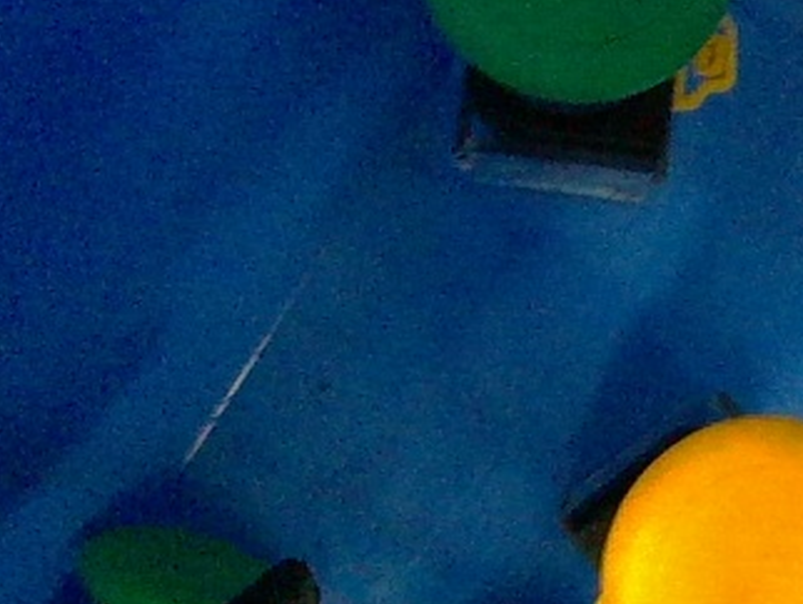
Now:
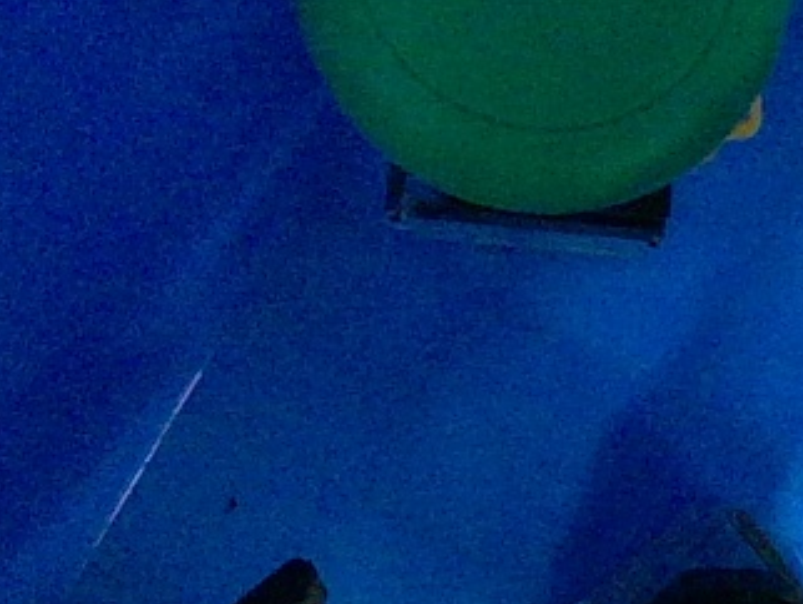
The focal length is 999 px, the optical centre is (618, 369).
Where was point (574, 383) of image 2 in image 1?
[594, 300]
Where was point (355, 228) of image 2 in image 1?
[425, 177]
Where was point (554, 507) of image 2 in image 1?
[577, 397]
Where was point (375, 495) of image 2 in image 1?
[436, 382]
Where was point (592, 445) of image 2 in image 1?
[607, 350]
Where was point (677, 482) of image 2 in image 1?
[675, 382]
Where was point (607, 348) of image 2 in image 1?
[620, 274]
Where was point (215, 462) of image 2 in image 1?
[313, 352]
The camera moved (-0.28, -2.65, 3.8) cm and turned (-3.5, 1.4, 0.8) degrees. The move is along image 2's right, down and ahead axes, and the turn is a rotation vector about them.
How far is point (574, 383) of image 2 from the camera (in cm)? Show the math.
In image 1: (594, 300)
Lens distortion: small
With the camera's turn undone = (594, 300) rotated by (3.5, -1.4, -0.8) degrees = (568, 239)
Shift in y = 239 - 383 = -144 px
Pixels from centre = 239 - 369 = -130 px
Depth = (focal length · move down - pixels from centre · move ahead) / shift = (999 · (-2.65) - (-130) · 3.8) / (-144) = (-2647.35 - (-494)) / (-144) = -2153.35 / (-144) = 15.0 cm
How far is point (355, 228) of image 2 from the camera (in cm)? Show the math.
In image 1: (425, 177)
Lens distortion: small
With the camera's turn undone = (425, 177) rotated by (3.5, -1.4, -0.8) degrees = (394, 115)
Shift in y = 115 - 228 = -113 px
Pixels from centre = 115 - 369 = -254 px
Depth = (focal length · move down - pixels from centre · move ahead) / shift = (999 · (-2.65) - (-254) · 3.8) / (-113) = (-2647.35 - (-965.2)) / (-113) = -1682.15 / (-113) = 14.9 cm
